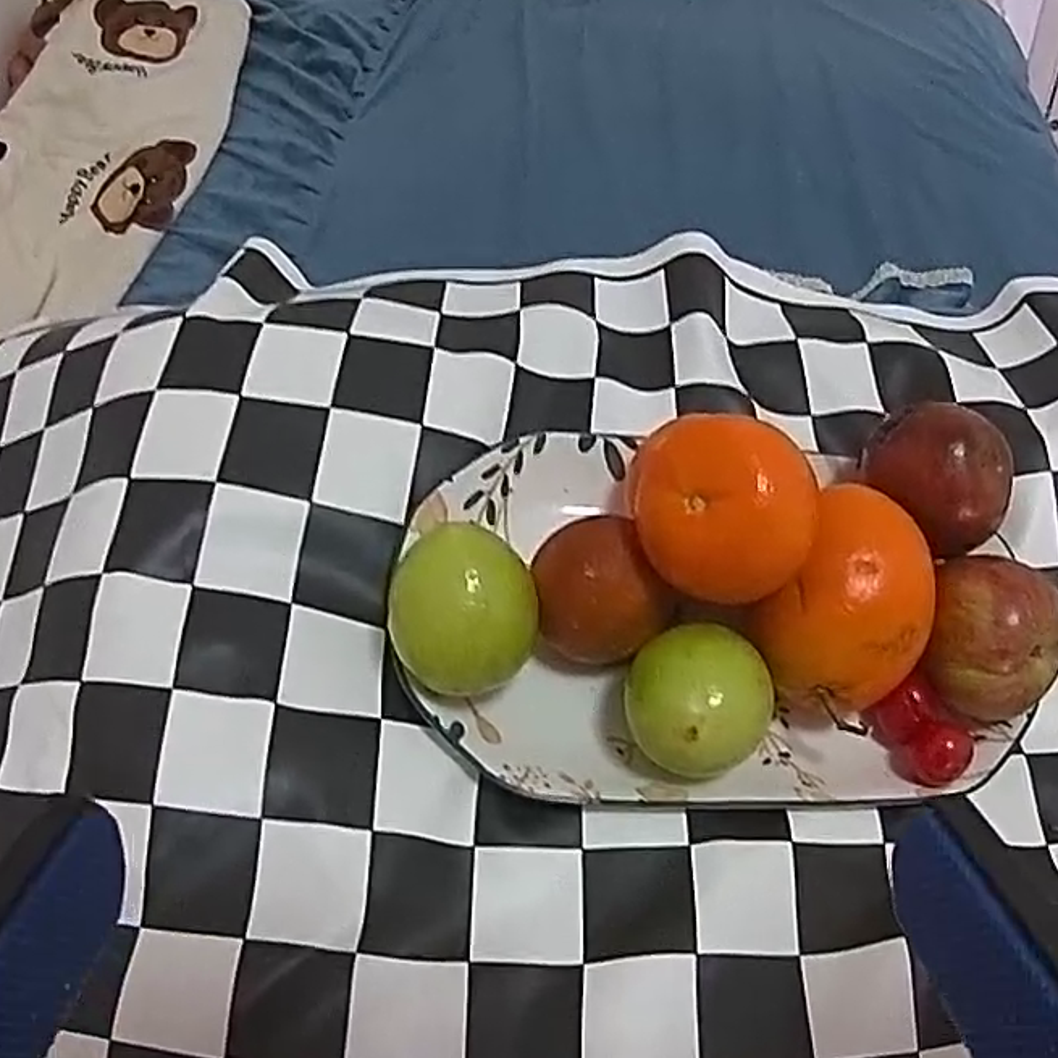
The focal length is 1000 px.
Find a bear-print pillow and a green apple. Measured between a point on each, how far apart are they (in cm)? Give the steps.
Bear-print pillow: at (52, 210), depth ~ 106.8 cm
Green apple: at (464, 612), depth ~ 33.2 cm
Difference in the image plane ~ 65.8 cm
Depth difference = 106.8 - 33.2 = 73.6 cm
Total distance = sqrt(difference in the image plane**2 + depth difference**2) = sqrt(65.8**2 + 73.6**2) = 98.7 cm
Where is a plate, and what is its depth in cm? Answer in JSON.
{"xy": [554, 735], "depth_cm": 36.9}
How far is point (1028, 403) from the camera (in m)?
0.443
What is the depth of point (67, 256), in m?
1.043
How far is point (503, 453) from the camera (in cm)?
41.1
